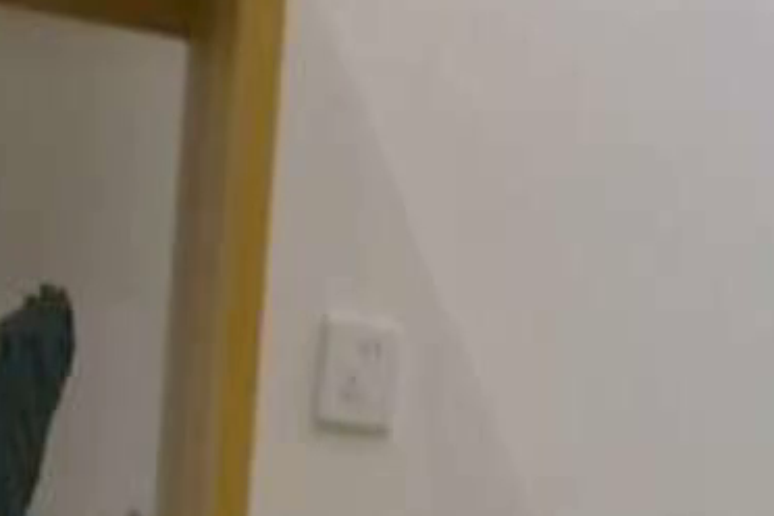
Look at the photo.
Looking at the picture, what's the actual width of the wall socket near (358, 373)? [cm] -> Around 9.1 centimetres
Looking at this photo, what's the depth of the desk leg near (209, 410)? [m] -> Around 0.620 metres
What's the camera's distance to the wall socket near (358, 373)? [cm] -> Around 111.0 centimetres
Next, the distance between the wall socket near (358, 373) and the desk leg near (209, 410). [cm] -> Around 49.4 centimetres
